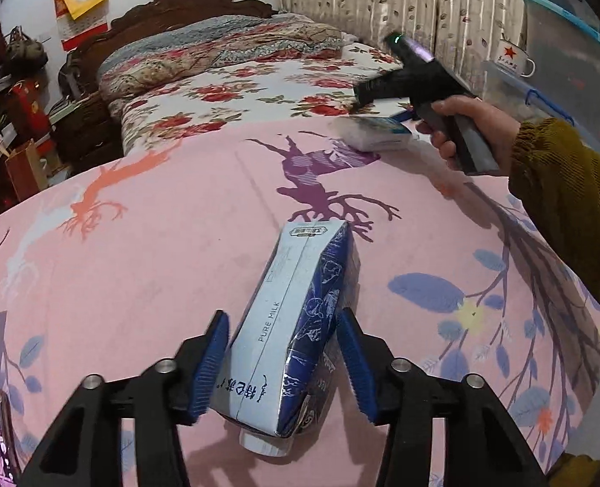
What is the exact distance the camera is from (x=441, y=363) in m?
0.15

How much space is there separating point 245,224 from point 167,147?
0.793ft

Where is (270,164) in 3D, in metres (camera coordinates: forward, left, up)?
(0.308, 0.035, 0.097)

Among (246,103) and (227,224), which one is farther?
(246,103)

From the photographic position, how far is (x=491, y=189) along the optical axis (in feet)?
1.03

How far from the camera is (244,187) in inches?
10.74

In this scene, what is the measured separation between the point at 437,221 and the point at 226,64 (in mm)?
1273

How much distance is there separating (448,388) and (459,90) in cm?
30.9

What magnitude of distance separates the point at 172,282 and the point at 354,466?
0.611ft

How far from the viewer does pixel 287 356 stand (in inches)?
3.82

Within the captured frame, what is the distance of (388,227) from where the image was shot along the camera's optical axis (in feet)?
0.79

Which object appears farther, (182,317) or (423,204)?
(423,204)

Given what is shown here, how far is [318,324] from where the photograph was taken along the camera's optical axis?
4.24 inches

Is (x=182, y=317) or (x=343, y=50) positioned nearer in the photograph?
(x=182, y=317)

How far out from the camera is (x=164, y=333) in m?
0.16

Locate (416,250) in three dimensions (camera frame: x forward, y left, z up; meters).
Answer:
(0.222, -0.107, -0.006)

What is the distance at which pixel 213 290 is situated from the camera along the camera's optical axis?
18.7 centimetres

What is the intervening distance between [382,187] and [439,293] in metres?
0.14

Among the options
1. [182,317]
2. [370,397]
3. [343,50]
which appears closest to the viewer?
[370,397]

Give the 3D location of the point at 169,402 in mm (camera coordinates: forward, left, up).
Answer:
(57, 36, -45)

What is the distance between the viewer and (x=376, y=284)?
0.645 feet

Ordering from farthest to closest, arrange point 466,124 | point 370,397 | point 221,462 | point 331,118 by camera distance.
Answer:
point 331,118 > point 466,124 > point 221,462 > point 370,397

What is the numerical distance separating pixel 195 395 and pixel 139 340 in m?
0.13
